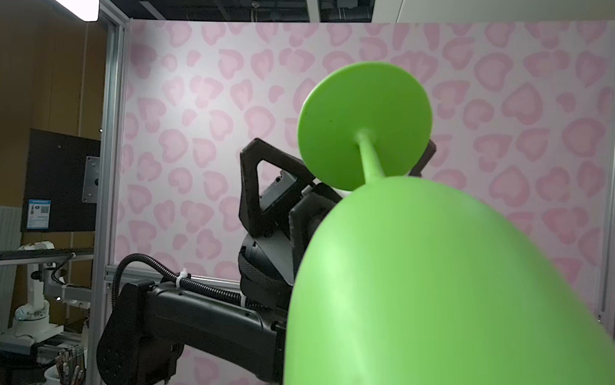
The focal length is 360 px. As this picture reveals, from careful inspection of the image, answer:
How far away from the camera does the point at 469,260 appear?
0.234 feet

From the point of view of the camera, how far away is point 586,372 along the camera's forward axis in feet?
0.18

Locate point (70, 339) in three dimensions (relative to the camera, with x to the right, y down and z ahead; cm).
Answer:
(-88.4, 51.2, 124.3)

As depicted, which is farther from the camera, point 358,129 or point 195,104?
point 195,104

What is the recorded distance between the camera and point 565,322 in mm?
63

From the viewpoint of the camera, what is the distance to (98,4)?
664 millimetres

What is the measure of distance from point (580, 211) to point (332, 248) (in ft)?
2.67

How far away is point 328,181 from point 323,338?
0.14 meters

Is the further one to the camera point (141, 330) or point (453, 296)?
point (141, 330)

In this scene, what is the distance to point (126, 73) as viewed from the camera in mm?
795

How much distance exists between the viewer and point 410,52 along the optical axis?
0.76 meters

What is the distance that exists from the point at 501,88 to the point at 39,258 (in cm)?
111.1

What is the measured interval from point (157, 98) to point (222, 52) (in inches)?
7.05

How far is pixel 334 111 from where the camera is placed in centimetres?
18.3

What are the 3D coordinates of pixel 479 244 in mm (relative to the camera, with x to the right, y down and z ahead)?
(35, 10, 76)

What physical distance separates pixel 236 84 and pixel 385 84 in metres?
0.66

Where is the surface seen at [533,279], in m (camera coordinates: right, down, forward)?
(0.042, 0.015, 0.070)

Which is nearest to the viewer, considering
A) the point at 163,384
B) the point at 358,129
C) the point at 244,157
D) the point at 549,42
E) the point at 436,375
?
the point at 436,375

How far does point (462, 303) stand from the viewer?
6.2 centimetres

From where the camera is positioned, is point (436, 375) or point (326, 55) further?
point (326, 55)

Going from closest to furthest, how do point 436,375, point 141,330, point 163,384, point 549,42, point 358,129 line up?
point 436,375 < point 358,129 < point 141,330 < point 163,384 < point 549,42

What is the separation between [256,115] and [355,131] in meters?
0.63

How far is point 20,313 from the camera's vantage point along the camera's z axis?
3.828 ft
